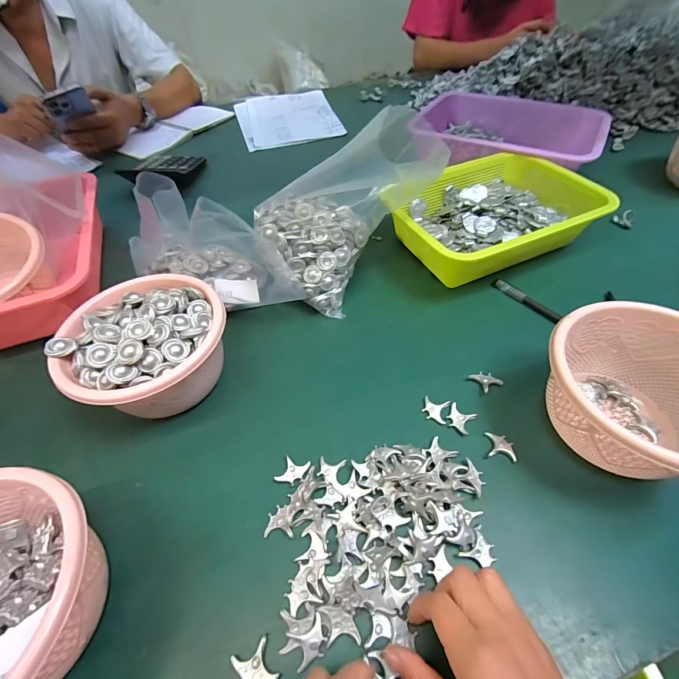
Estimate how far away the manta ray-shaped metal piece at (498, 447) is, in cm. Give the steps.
Edge pixels: (484, 433), (516, 462)
Physical span ≈ 3.9 cm
Span in the image = √((516 − 484)² + (462 − 433)²) = 43 px
Focal length ≈ 340 px
Depth = focal length × physical span ÷ span in the image = 340 × 3.9 ÷ 43 = 30.8 cm
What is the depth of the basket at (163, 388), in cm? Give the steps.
Edge pixels: (46, 357), (223, 357)
Physical span ≈ 17.6 cm
Span in the image = 223 − 46 = 177 px
Depth = focal length × physical span ÷ span in the image = 340 × 17.6 ÷ 177 = 33.8 cm
